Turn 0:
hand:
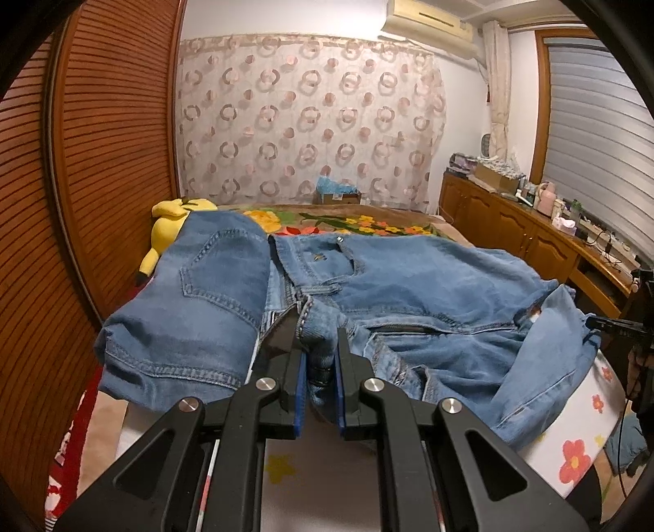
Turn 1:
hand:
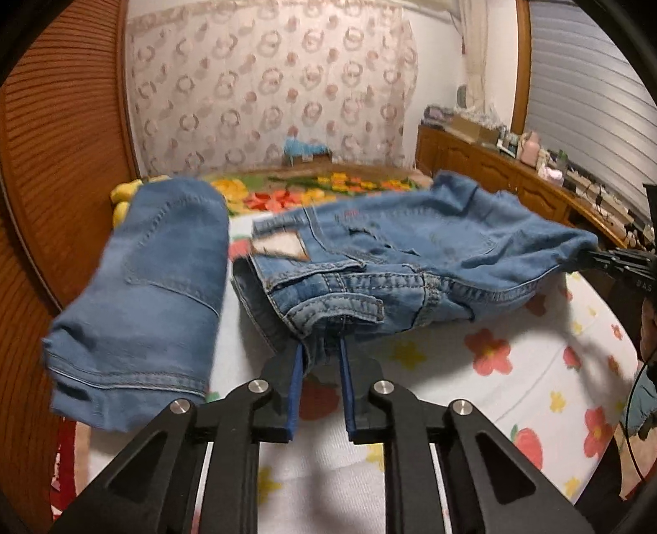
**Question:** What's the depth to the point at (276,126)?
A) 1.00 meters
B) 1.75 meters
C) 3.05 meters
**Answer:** B

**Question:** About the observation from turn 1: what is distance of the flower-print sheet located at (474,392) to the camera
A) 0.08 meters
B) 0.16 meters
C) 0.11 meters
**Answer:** B

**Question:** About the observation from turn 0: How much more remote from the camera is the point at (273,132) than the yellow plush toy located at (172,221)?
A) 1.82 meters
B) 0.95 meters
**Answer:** B

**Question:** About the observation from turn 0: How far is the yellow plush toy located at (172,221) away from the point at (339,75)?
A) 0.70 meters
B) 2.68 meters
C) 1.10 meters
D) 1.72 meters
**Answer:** D

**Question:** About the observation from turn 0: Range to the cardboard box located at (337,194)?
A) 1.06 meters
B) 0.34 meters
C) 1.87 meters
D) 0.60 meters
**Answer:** C

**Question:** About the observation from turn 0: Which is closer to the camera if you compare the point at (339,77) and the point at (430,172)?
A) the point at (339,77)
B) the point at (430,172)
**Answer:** A

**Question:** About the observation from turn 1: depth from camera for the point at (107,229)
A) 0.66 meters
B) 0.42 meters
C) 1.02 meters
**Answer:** A

